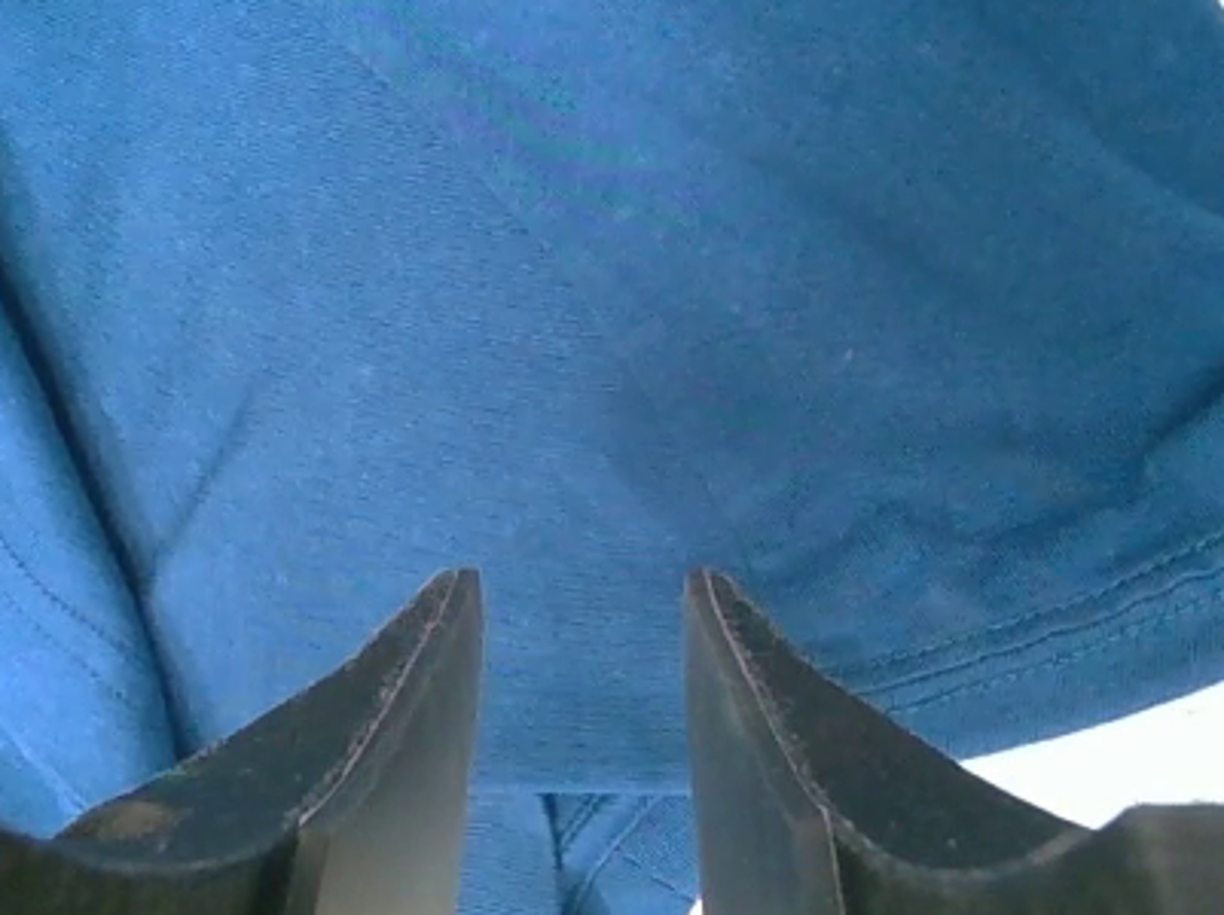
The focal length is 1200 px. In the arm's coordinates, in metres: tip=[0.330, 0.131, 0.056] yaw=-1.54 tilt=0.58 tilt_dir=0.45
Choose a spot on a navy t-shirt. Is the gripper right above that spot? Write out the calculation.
Navy t-shirt: at (288, 157)
Going straight down, the gripper lands at: (647, 483)
Error right in the image ~ -0.056 m
Error up in the image ~ 0.048 m
Image right, in the arm's axes = (cos(yaw), sin(yaw)) = (cos(-1.54), sin(-1.54)) = (0.031, -1.000)
Image up, in the arm's axes = (-sin(yaw), cos(yaw)) = (1.000, 0.031)
Move = error right * image right + error up * image up = -0.056 * (0.031, -1.000) + 0.048 * (1.000, 0.031) = (0.046, 0.057) m
Target = tip + move = (0.330, 0.131) + (0.046, 0.057) = (0.376, 0.188) m
Distance to move = sqrt(0.046**2 + 0.057**2) = 0.073 m
Lined up (within 0.02 m)? 0.073 >= 0.02, so no
